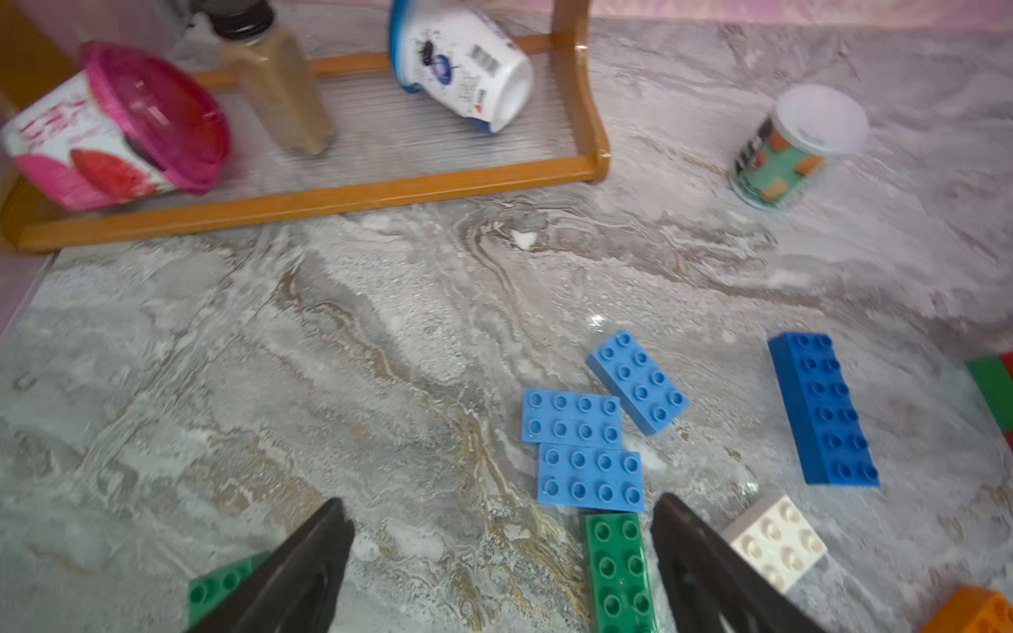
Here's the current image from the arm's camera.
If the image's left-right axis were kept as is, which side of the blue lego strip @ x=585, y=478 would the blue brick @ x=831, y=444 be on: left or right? right
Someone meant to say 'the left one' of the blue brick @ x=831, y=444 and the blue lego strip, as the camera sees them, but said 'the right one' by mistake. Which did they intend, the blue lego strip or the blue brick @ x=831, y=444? the blue lego strip
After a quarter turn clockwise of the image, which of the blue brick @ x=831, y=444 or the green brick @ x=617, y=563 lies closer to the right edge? the blue brick
